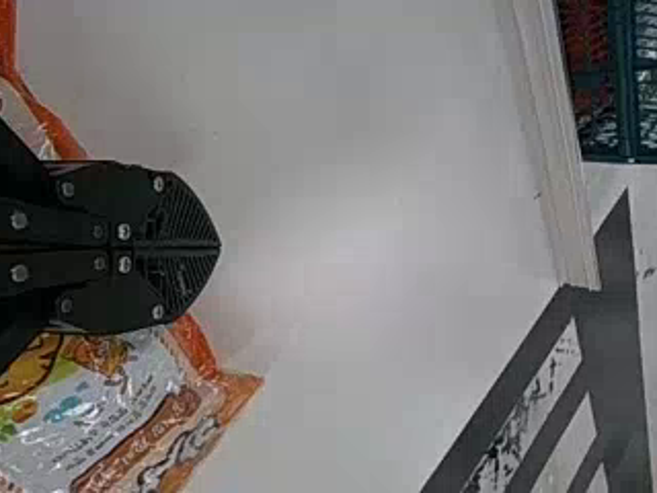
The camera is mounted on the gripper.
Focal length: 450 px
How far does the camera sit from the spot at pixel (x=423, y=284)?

36.9 cm

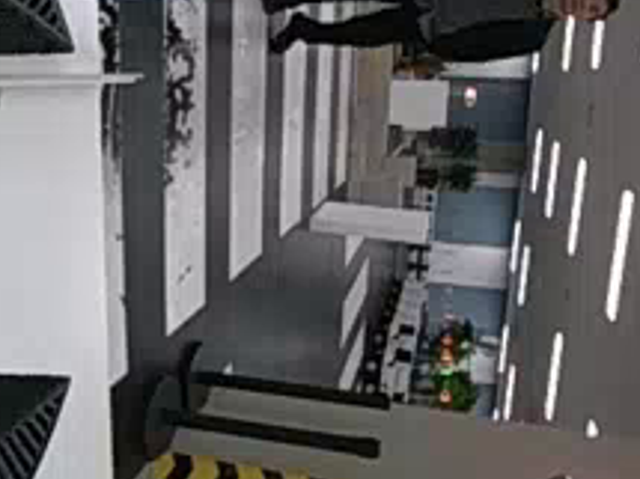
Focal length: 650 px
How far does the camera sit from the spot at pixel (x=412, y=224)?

517.9 cm

